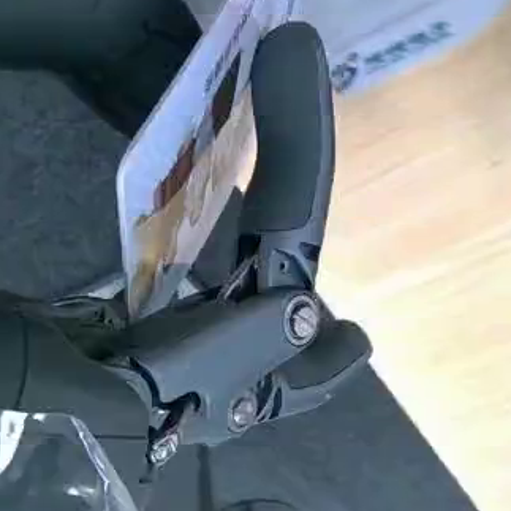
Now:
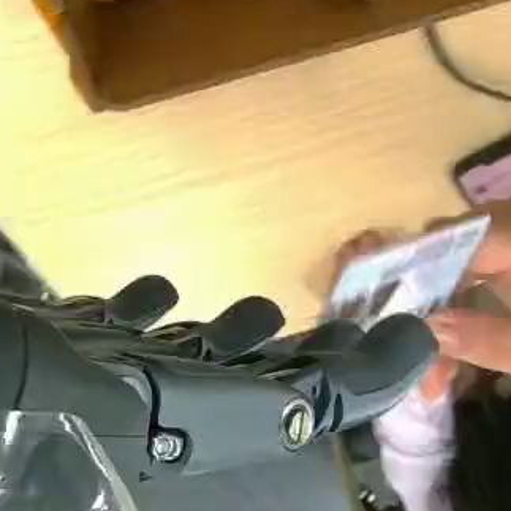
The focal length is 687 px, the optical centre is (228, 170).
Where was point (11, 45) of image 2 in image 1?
[502, 238]
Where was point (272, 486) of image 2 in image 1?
out of view
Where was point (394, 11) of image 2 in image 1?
out of view
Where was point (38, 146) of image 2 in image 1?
[499, 344]
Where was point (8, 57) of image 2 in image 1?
[493, 252]
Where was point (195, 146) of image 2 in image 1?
out of view
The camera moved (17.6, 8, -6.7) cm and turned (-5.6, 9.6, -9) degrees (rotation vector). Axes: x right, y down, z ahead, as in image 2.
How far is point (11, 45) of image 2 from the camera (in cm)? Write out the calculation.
In image 1: (502, 238)
Lens distortion: small
Corrected for the turn = (502, 238) rotated by (5.6, -9.6, 9) degrees = (367, 200)
Parallax in x = 367 - 11 = 356 px
Pixels from centre = 367 - 228 = 139 px
Depth = (focal length * move right - pixels from centre * move ahead) / parallax = (687 * 17.6 - 139 * (-6.7)) / 356 = (12091.2 - (-931.3)) / 356 = 13022.5 / 356 = 36.6 cm
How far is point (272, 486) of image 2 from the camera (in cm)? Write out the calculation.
In image 1: out of view, so can't triangulate
Depth by eye ≈ 298.5 cm
